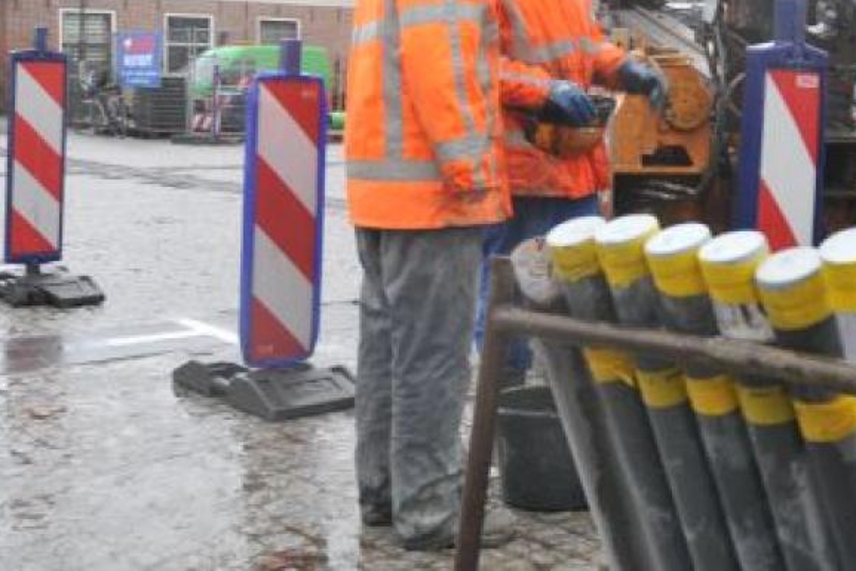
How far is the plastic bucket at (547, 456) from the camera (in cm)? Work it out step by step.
Opposite edges: (531, 385), (546, 513)
Real span ≈ 40.6 cm
Span in the image = √((546 − 531)² + (513 − 385)²) = 129 px
Focal length ≈ 1390 px
Depth = focal length × real span ÷ span in the image = 1390 × 40.6 ÷ 129 = 437.5 cm
